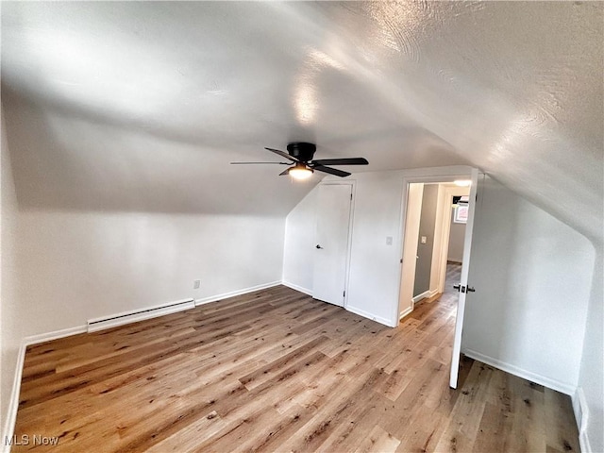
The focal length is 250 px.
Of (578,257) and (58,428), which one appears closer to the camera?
(58,428)

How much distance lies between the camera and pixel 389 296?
345 centimetres

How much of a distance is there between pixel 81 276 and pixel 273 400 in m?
2.55

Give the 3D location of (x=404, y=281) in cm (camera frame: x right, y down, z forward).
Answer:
(151, 82, 367)

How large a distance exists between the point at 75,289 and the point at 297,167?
2.85 meters

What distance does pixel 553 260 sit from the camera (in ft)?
7.82

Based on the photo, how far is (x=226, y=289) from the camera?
4.21 metres

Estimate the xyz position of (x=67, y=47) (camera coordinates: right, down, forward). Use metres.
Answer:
(-1.00, -0.76, 1.06)

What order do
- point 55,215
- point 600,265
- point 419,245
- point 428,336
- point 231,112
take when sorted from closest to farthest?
point 231,112 → point 600,265 → point 55,215 → point 428,336 → point 419,245

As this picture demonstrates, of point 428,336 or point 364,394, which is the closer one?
point 364,394

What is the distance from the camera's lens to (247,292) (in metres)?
4.50

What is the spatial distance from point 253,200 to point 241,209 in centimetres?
27

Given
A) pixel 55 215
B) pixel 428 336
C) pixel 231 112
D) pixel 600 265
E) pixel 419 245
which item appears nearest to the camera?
pixel 231 112

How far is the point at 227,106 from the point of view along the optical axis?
5.15 feet

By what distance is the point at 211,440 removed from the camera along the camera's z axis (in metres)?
1.67

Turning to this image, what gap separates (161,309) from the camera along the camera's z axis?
3436 millimetres

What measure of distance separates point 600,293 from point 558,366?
0.95m

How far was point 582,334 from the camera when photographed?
226 centimetres

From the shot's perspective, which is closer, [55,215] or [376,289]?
[55,215]

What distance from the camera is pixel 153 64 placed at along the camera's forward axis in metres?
1.16

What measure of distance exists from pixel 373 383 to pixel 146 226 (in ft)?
10.6

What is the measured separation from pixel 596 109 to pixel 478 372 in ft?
9.96

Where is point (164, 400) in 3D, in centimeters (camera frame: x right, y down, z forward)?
(-110, 139, 199)
